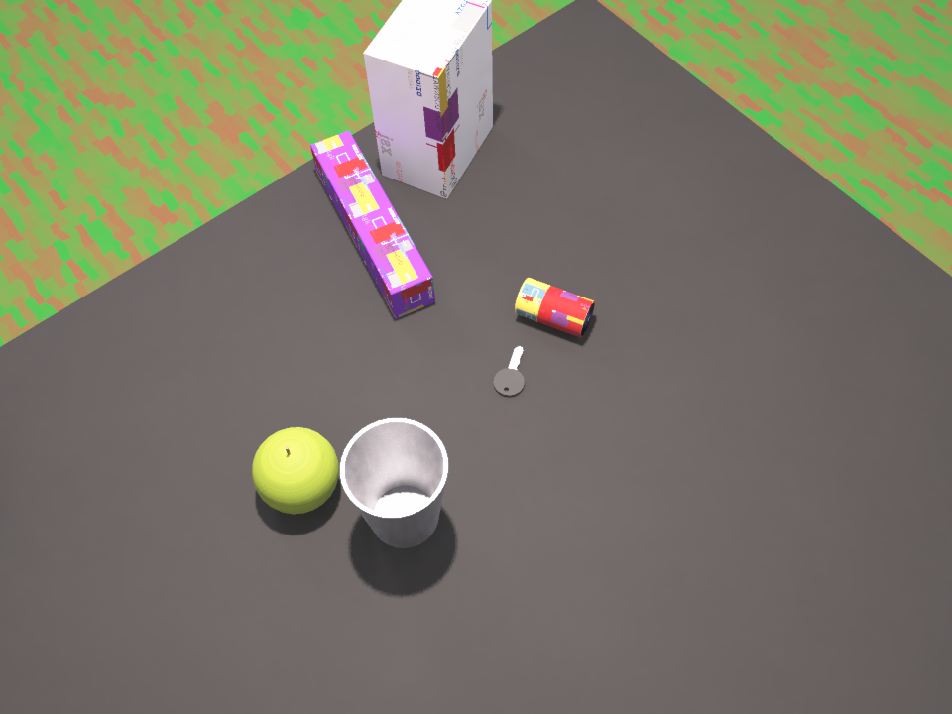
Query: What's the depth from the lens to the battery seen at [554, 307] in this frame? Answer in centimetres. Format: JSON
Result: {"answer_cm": 88.2}
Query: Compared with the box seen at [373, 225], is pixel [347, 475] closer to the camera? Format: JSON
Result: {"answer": true}
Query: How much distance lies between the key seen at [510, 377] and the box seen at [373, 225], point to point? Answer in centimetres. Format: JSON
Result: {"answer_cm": 18.1}
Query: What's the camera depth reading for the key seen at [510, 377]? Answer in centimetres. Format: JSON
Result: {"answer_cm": 88.0}
